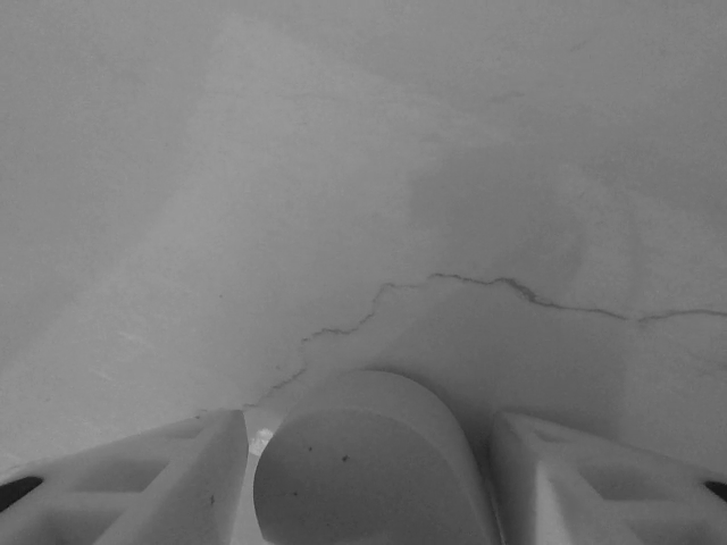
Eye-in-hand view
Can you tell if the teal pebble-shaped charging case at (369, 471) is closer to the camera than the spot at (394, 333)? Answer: Yes
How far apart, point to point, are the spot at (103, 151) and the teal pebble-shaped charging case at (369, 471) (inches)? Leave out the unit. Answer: 3.6
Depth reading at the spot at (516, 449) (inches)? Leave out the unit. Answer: 3.1
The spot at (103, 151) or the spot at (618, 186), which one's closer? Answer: spot at (618, 186)
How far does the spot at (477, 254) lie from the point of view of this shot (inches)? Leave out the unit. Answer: 3.4
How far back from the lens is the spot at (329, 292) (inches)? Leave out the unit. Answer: 3.7
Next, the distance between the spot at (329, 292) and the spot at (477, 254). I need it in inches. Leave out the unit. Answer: 1.2
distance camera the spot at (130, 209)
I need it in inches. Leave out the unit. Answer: 4.0
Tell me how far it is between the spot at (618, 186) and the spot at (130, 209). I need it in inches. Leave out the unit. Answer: 4.0
